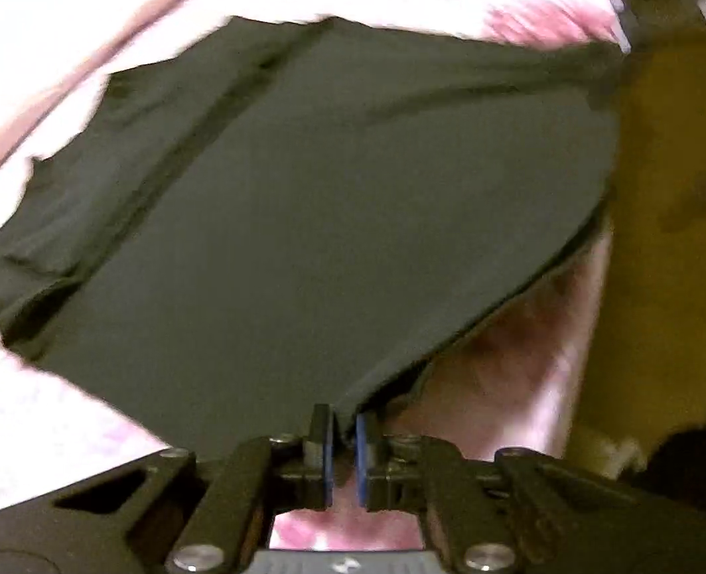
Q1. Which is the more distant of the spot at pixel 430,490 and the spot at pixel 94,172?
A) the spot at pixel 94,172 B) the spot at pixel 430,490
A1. A

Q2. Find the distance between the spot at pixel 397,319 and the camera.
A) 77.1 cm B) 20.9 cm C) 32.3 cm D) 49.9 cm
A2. C

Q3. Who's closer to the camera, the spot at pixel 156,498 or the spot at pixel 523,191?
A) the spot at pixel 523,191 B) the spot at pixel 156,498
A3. B

